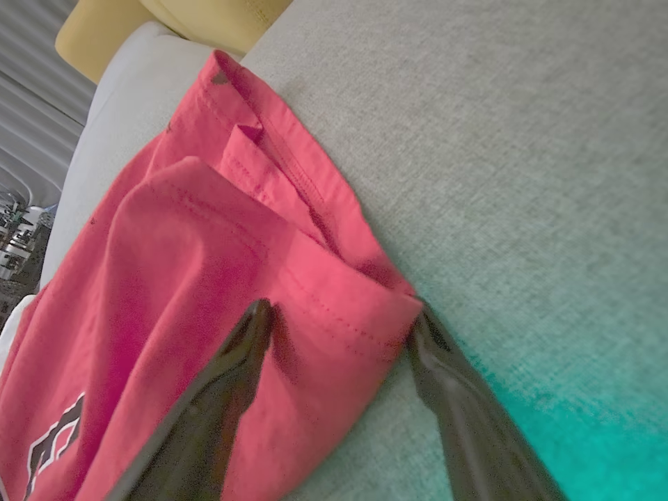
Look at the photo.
Input: Which of the point at column 621, row 215 or the point at column 557, row 106 is the shorter distance from the camera?
Output: the point at column 621, row 215
Input: Which of the point at column 589, row 120 or the point at column 383, row 156 is the shorter distance from the camera?
Output: the point at column 589, row 120
Input: Which of the point at column 635, row 472 or the point at column 348, row 56 is the shorter distance from the camera?
Output: the point at column 635, row 472
Input: Distance of the point at column 483, row 301 from the lens? No need to be exact.
Output: 87mm
Input: Give me the direct distance from the point at column 557, row 106 to the point at column 348, row 56. No need to be exact.
Output: 109mm
Input: So how far is the point at column 383, row 156 from the point at column 483, row 301? No need to be exact.
Output: 65mm
Input: Next, the distance between the point at column 621, row 215 and the point at column 589, row 120. No need to be exact.
Output: 29mm
